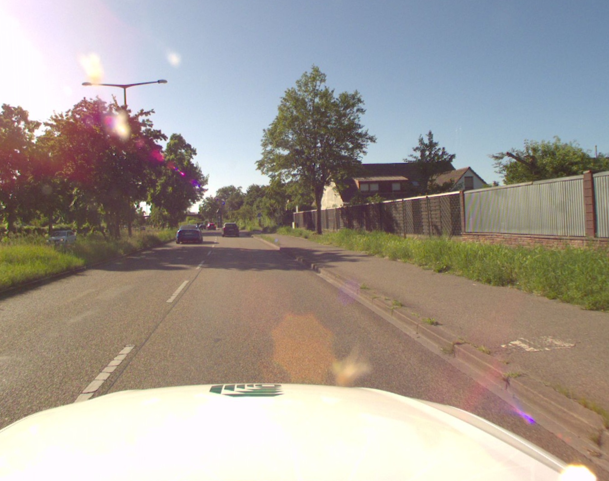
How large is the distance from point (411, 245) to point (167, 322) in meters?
9.01

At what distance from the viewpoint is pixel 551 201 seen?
13621mm

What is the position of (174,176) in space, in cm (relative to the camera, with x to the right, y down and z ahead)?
(-1821, -866, 5806)

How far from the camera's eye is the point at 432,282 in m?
9.60

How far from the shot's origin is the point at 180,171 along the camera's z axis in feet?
182

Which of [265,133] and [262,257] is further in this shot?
[265,133]

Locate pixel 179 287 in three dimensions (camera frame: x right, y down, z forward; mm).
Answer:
(-2992, 1092, 10028)

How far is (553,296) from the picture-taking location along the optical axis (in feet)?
24.6

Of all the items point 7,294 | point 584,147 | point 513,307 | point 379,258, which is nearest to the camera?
point 513,307

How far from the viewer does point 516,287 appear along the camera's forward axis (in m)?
8.42

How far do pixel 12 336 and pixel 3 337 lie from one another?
0.11m

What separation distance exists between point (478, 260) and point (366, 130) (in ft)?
85.2

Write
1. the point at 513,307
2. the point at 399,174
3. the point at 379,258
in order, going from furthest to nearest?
the point at 399,174 → the point at 379,258 → the point at 513,307

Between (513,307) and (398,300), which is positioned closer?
(513,307)

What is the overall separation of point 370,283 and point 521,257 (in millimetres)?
2839

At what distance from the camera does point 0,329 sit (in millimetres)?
5982

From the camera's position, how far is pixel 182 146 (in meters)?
57.6

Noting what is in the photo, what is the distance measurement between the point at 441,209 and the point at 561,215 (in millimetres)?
7022

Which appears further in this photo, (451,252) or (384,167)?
(384,167)

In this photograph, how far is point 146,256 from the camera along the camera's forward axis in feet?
65.4

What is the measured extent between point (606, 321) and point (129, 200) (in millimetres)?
25937

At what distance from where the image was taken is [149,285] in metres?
10.6

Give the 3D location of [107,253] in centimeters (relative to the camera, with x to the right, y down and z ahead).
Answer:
(-840, 54, 1755)
